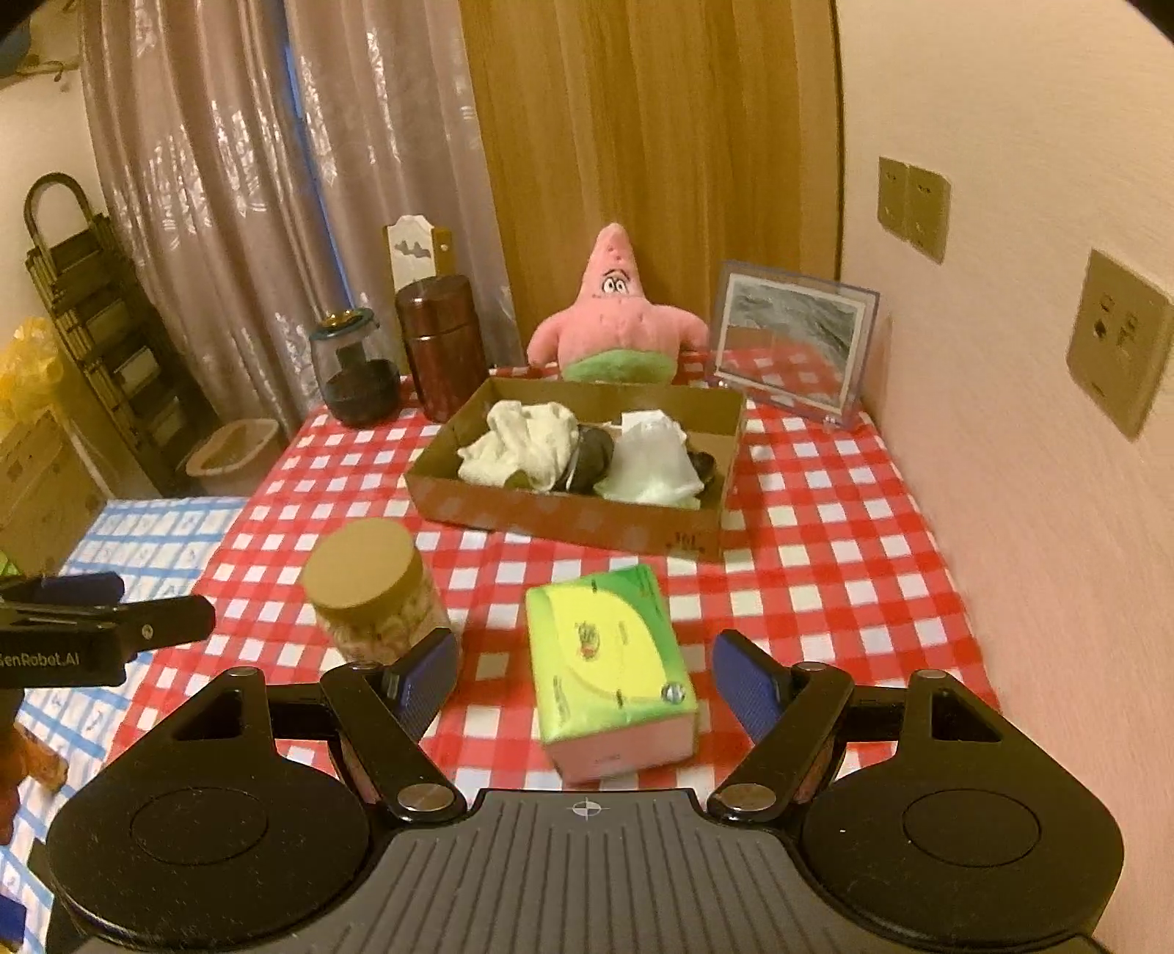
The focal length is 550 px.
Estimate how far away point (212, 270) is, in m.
1.543
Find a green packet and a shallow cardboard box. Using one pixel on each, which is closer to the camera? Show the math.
Green packet: at (613, 690), depth: about 32.2 cm
Shallow cardboard box: at (706, 412), depth: about 63.4 cm
Compare the depths: 32.2 < 63.4
Answer: green packet
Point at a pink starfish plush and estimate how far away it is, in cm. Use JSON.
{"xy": [613, 336], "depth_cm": 66.1}
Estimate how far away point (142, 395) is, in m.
1.720
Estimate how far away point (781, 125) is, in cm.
57.7
